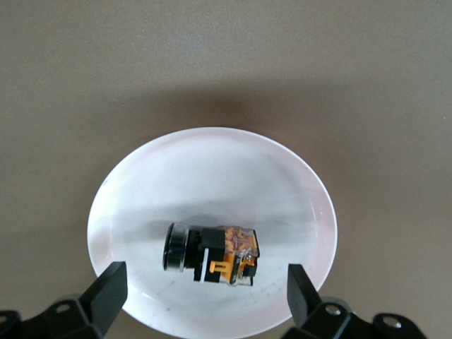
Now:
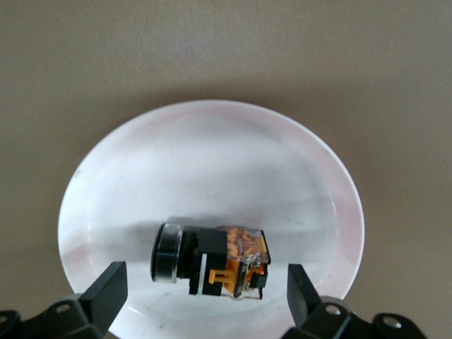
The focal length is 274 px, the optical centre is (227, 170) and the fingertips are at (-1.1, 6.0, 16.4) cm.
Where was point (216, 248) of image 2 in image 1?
[216, 244]
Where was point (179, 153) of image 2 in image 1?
[186, 166]
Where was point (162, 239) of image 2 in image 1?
[172, 236]
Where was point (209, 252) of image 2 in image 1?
[210, 247]
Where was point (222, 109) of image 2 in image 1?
[222, 133]
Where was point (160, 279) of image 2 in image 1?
[170, 268]
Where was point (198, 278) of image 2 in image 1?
[201, 268]
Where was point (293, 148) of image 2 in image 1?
[279, 164]
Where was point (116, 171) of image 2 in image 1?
[134, 180]
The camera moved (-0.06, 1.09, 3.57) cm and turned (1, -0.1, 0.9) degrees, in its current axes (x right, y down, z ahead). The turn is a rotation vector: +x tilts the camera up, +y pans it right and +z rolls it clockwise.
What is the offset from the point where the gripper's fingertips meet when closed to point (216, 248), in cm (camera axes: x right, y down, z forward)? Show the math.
Same point in image 1: (216, 244)
Lens distortion: small
Without the rotation = (216, 244) rotated by (-1, 0.1, -0.9) degrees = (218, 249)
Disparity in x = 218 - 216 = 2 px, too small to triangulate
Depth by eye ~ 15.5 cm
Right of the camera = (x - centre x) * depth / focal length = (216 - 227) * 15.5 / 274 = -0.6 cm
Down from the camera = (y - centre y) * depth / focal length = (248 - 170) * 15.5 / 274 = 4.4 cm
From the fingertips = (right, down, depth) - fingertips = (-0.6, 4.4, 15.5) - (-1.1, 6.0, 16.4) = (0.5, -1.6, -0.9) cm
Between the fingers? maybe
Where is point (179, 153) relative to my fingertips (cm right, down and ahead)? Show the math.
Same point in image 1: (186, 166)
Lens distortion: small
Without the rotation = (186, 166) rotated by (-1, 0.1, -0.9) degrees = (186, 171)
Disparity in y = 171 - 153 = 18 px
Pixels from centre = 171 - 170 = 1 px
Depth = (focal length * move down - pixels from centre * move ahead) / disparity = (274 * 1.09 - 1 * 3.57) / 18 = (298.66 - 3.57) / 18 = 295.09 / 18 = 16.4 cm
Right of the camera = (x - centre x) * depth / focal length = (179 - 227) * 16.4 / 274 = -2.9 cm
Down from the camera = (y - centre y) * depth / focal length = (153 - 170) * 16.4 / 274 = -1.0 cm
From the fingertips = (right, down, depth) - fingertips = (-2.9, -1.0, 16.4) - (-1.1, 6.0, 16.4) = (-1.8, -7.0, 0.0) cm
Between the fingers? no
